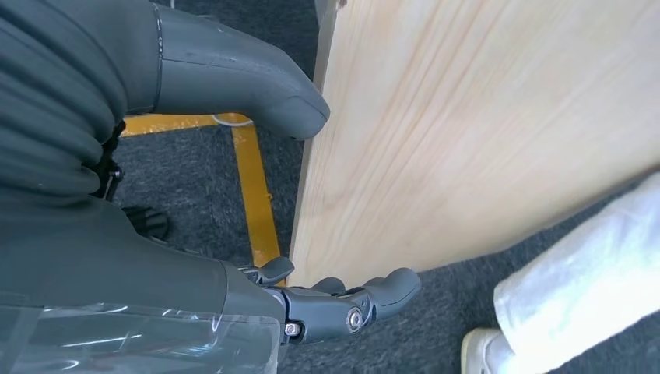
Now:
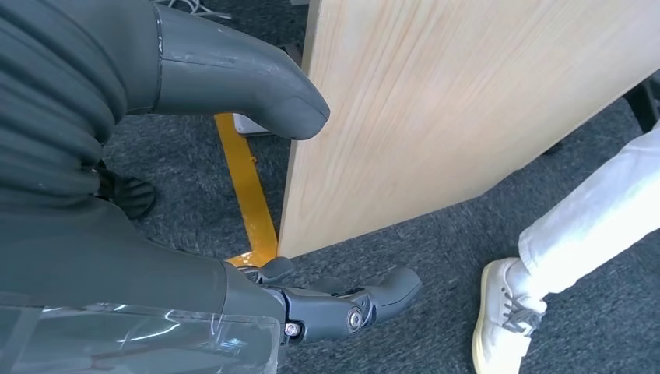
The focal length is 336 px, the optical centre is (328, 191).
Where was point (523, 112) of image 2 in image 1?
[552, 182]
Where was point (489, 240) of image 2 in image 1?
hidden
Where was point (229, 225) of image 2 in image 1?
[238, 262]
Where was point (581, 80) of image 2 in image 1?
[619, 155]
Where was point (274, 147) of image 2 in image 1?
[291, 185]
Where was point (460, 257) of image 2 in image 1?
[477, 317]
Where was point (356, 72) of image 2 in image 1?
[363, 155]
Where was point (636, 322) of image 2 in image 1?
out of view
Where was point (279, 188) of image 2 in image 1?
[292, 227]
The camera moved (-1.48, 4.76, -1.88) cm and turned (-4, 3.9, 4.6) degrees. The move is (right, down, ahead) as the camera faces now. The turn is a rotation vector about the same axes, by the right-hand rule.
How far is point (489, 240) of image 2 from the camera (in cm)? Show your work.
Same point in image 1: hidden, so can't triangulate
Depth ≈ 90.1 cm
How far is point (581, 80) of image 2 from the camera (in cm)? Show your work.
Same point in image 1: (619, 155)
Lens distortion: small
Corrected for the turn = (619, 155) rotated by (4, -3.9, -4.6) degrees = (580, 112)
Shift in y = 112 - 80 = 32 px
Pixels from centre = 112 - 191 = -79 px
Depth = (focal length × move down - pixels from centre × move ahead) / shift = (336 × 4.76 - (-79) × (-1.88)) / 32 = (1599.36 - 148.52) / 32 = 1450.84 / 32 = 45.3 cm
